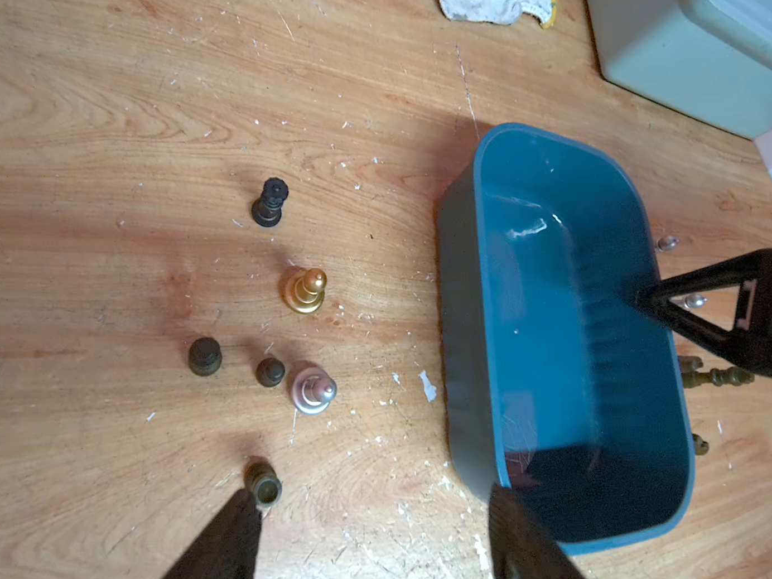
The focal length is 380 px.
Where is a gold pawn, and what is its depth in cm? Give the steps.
Location: (304, 288)
Edges: (300, 312), (308, 269)
Size in pixels = sqrt((308 - 300)^2 + (312 - 269)^2) = 44 px
Physical size: about 2.7 cm
Distance from the camera = focal length * physical size / size in pixels = 380 * 2.7 / 44 = 23.3 cm
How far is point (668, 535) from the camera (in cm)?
31.3
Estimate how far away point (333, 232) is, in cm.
25.8
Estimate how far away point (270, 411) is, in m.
0.22
